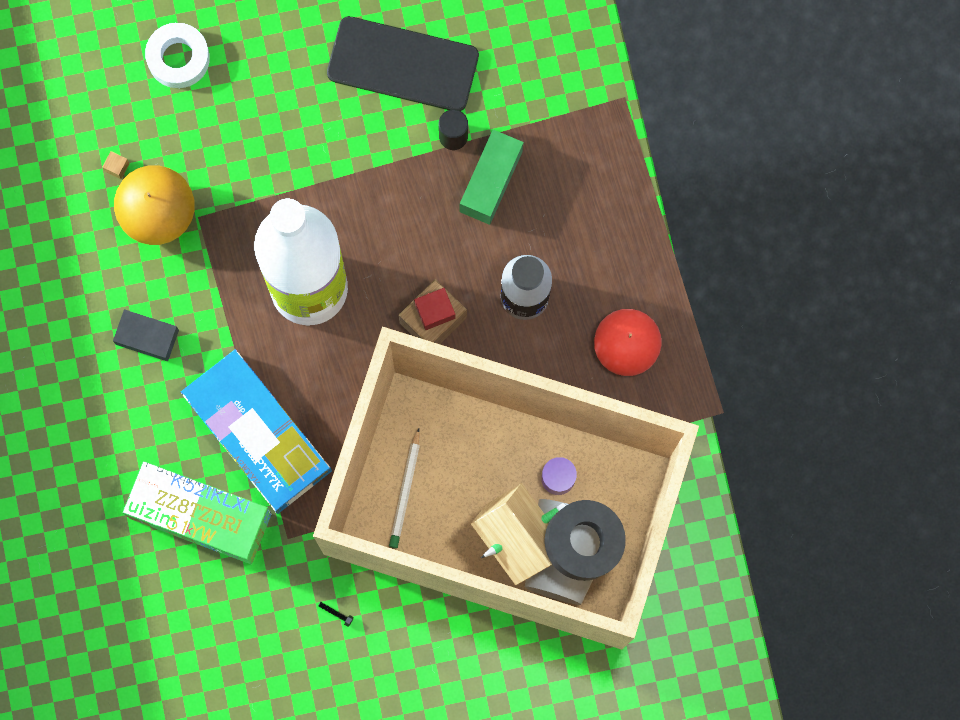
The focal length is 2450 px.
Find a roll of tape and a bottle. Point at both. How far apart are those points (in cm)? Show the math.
Roll of tape: pixel (605, 532), depth ≈ 223.2 cm
Bottle: pixel (526, 287), depth ≈ 228.4 cm
Gap across the image ≈ 23.6 cm
Depth gap = 228.4 − 223.2 = 5.2 cm
Distance = √(gap across the image² + depth gap²) = √(23.6² + 5.2²) = 24.2 cm
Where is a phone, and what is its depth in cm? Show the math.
Location: (402, 63)
Opposite edges: (333, 47), (472, 80)
Span in the image = √((472 − 333)² + (80 − 47)²) = 143 px
Real span ≈ 14.2 cm
Depth = focal length × real span / span in the image = 2450 × 14.2 / 143 = 243.3 cm
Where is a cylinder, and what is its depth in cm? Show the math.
Location: (558, 476)
Opposite edges: (552, 493), (564, 458)
Span in the image = √((564 − 552)² + (493 − 458)²) = 37 px
Real span ≈ 3.5 cm
Depth = focal length × real span / span in the image = 2450 × 3.5 / 37 = 231.8 cm
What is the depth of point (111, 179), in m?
2.415
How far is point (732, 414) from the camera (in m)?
3.258
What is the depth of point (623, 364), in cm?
233.5
